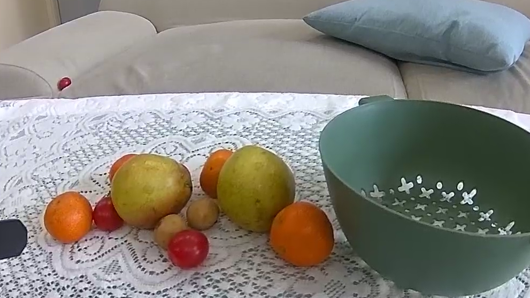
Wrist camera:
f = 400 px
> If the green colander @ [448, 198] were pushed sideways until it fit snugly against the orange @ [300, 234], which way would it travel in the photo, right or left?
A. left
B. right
A
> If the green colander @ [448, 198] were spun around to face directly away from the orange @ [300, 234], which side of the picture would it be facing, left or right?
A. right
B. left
A
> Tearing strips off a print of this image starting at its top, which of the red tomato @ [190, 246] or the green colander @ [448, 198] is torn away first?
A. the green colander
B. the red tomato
A
